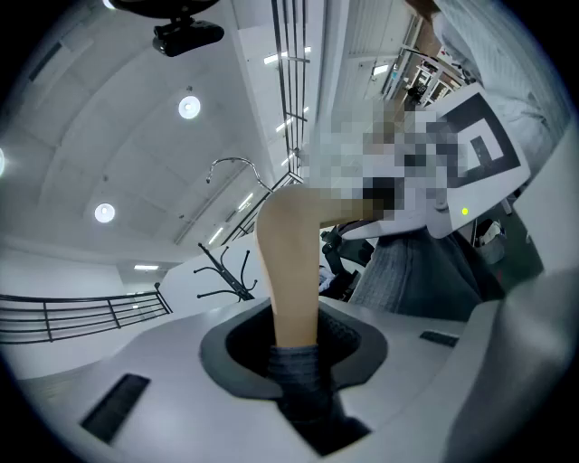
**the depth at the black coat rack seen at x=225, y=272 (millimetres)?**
810

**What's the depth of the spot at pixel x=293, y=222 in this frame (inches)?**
4.0

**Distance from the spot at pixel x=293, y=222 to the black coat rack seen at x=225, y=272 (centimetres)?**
86.6

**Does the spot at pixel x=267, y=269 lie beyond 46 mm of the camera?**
yes

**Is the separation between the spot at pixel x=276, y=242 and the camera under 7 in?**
yes

